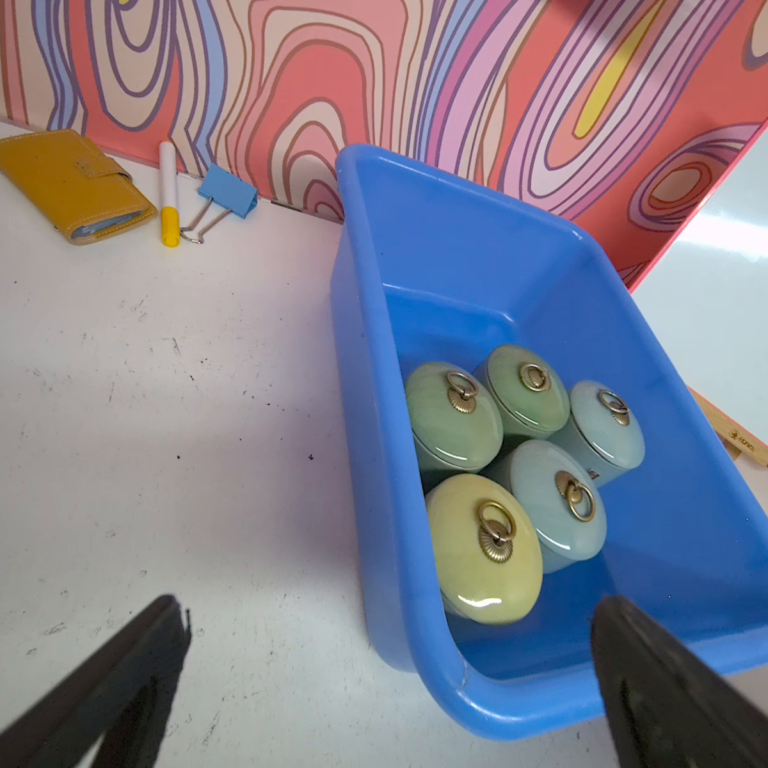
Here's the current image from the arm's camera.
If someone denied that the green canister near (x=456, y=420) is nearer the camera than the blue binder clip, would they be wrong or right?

wrong

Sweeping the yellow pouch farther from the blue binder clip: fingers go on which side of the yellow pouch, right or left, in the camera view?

right

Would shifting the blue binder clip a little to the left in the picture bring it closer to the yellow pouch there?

yes

